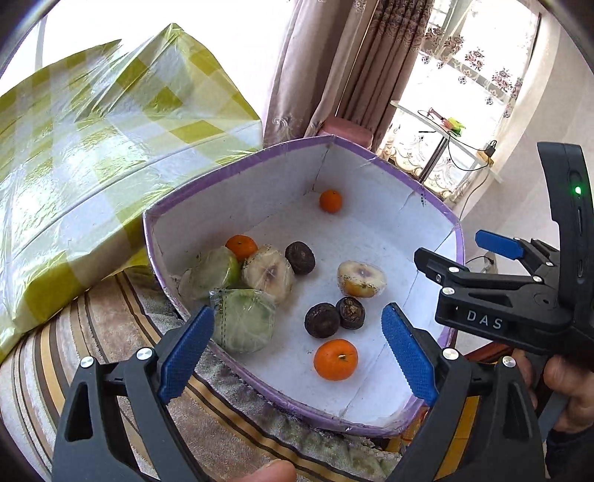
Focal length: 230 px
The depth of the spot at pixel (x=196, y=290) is 0.216 m.
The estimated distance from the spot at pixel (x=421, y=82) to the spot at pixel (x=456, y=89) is 0.307 m.
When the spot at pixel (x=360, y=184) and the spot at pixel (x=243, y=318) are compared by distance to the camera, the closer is the spot at pixel (x=243, y=318).
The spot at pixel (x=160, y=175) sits 0.182 m from the camera.
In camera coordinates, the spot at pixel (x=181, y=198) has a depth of 0.177 m.
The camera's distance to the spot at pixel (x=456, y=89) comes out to 1.084 m.
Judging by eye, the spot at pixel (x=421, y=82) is 1.131 m from the camera.
